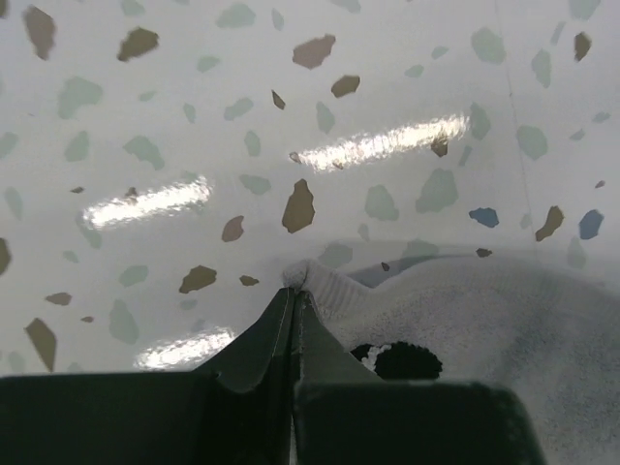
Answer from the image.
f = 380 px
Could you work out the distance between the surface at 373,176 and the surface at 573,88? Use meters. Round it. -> 0.11
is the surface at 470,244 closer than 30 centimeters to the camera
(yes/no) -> yes
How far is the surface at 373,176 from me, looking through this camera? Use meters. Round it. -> 0.18
